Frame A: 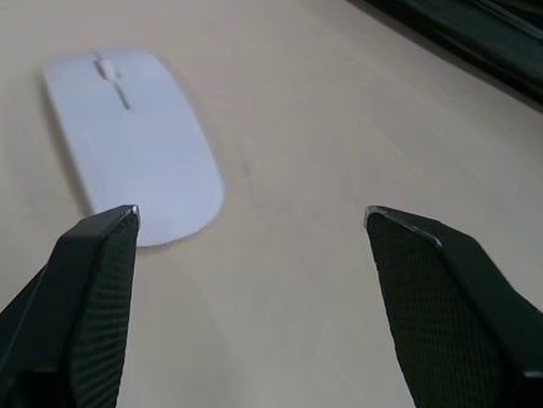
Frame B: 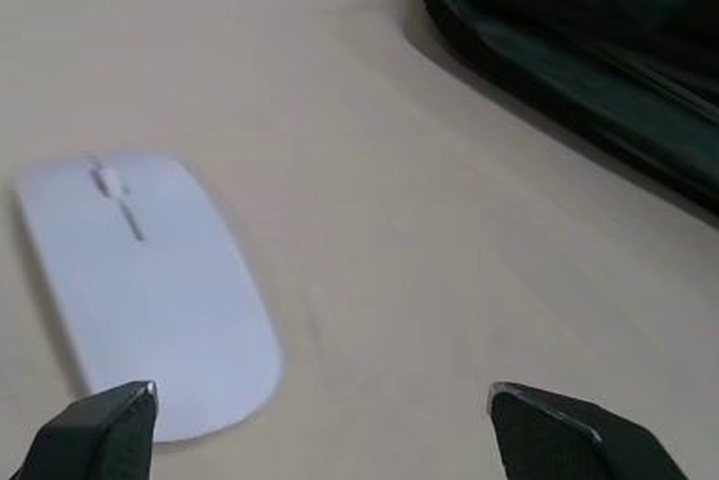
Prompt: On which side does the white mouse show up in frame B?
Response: left

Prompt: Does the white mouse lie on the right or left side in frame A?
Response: left

